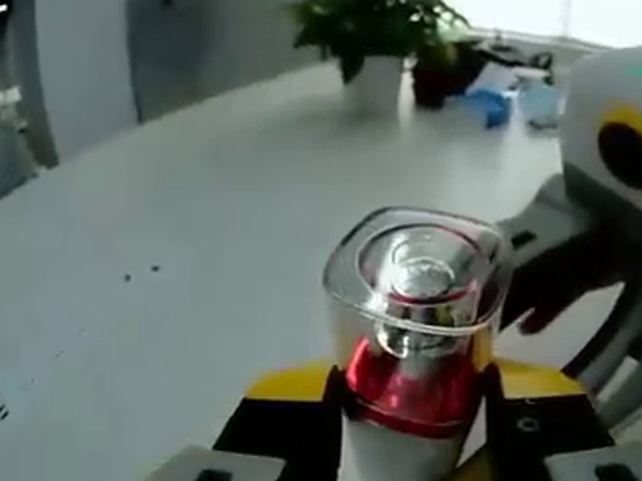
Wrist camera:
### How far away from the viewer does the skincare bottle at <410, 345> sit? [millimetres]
About 81 mm

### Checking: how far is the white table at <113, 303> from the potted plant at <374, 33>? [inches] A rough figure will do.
About 25 in

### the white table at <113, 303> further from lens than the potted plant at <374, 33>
No

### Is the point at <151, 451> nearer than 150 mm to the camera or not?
No

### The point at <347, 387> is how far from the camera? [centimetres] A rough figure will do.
About 10 cm

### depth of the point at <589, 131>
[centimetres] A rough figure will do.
About 9 cm

